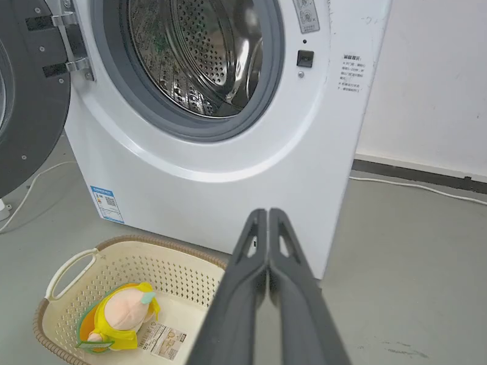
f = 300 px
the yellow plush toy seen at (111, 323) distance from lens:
48 cm
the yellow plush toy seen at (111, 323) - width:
13 cm
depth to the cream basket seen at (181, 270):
61 cm
